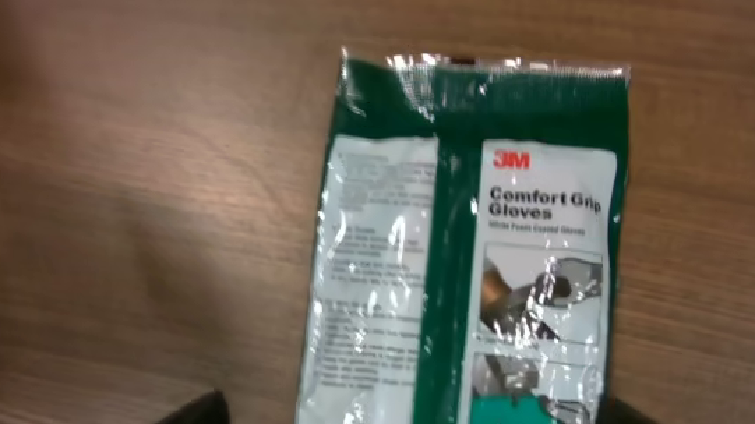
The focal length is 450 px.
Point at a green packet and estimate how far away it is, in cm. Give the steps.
Position in the image: (457, 354)
Edges: (313, 271), (613, 299)
Span in the image = √((613 - 313)² + (299 - 271)²) = 301 px
Actual span ≈ 13.9 cm
Depth = focal length × actual span / span in the image = 450 × 13.9 / 301 = 20.8 cm
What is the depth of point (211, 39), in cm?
24.2
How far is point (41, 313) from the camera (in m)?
0.233
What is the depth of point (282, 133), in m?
0.231
